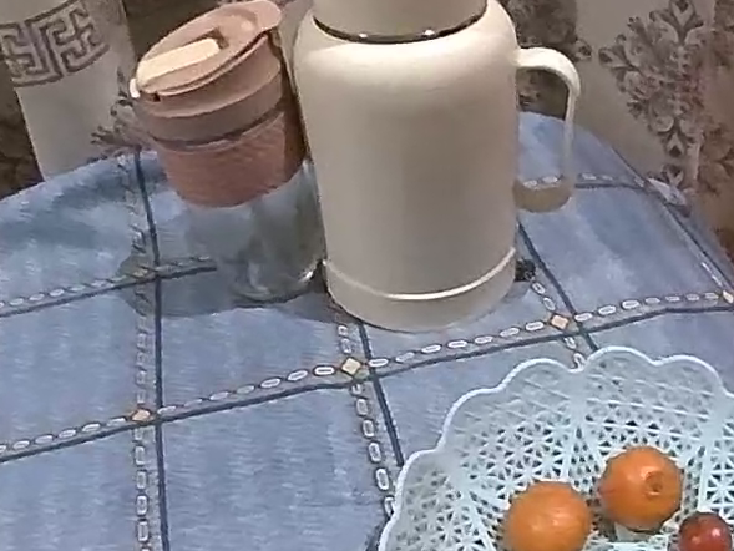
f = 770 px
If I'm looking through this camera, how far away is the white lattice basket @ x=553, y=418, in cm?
36.9 cm
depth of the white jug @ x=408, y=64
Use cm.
34.2 cm
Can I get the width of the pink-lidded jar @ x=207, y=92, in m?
0.078 m
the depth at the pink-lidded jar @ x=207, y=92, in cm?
36.5 cm
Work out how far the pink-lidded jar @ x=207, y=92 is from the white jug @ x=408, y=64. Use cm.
10.2 cm
